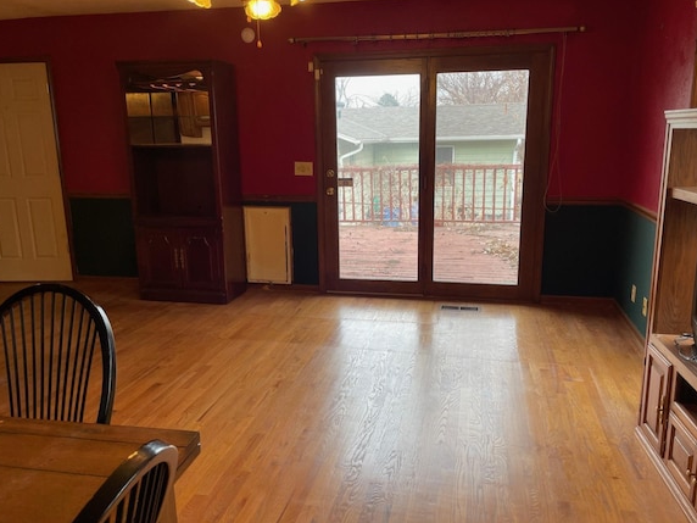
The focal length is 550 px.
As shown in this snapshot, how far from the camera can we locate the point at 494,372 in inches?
128

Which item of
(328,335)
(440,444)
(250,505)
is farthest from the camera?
(328,335)

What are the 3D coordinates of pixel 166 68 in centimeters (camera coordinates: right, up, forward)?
(-145, 153, 444)

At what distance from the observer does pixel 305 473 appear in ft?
7.50

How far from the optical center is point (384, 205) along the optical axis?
474 cm

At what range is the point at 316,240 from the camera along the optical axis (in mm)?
4936

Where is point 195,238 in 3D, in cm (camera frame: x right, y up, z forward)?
(-128, 19, 467)

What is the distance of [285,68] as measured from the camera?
15.3 feet

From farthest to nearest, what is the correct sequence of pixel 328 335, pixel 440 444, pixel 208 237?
pixel 208 237 > pixel 328 335 > pixel 440 444

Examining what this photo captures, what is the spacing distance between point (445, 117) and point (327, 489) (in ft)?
10.4

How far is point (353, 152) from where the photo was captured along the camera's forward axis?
4.71m

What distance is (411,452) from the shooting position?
95.6 inches

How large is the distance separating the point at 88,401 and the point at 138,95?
8.78 feet

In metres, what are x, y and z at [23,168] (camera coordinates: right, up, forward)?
(-3.06, 0.87, 5.26)

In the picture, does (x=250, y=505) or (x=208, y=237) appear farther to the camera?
(x=208, y=237)

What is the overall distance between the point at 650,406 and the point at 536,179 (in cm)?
236

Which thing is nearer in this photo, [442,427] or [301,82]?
[442,427]

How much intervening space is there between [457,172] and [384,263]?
39.6 inches

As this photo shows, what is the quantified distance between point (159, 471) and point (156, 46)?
4725 millimetres

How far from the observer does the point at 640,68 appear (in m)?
3.98

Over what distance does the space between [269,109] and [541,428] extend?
341 cm

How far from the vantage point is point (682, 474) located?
206cm

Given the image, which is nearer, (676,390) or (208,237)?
(676,390)
